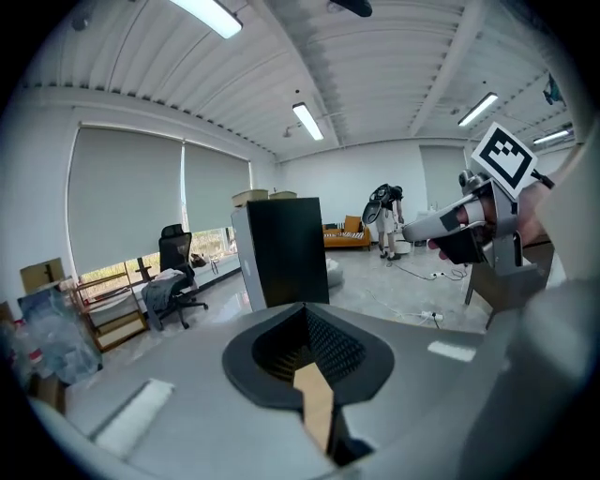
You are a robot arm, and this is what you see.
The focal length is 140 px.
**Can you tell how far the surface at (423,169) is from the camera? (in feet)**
about 8.8 feet

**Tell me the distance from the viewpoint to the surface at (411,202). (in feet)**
about 9.7 feet

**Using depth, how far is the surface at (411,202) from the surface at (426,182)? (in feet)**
about 2.3 feet

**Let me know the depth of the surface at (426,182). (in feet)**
about 9.0 feet

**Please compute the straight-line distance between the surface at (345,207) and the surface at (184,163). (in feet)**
about 11.6 feet

